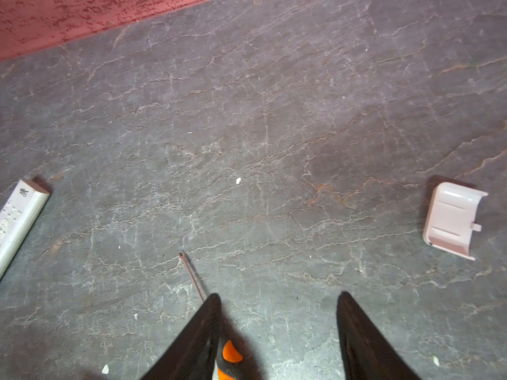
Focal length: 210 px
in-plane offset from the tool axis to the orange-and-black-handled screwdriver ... 3.9 cm to the left, 12.7 cm down.
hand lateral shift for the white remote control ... 34.9 cm to the left.
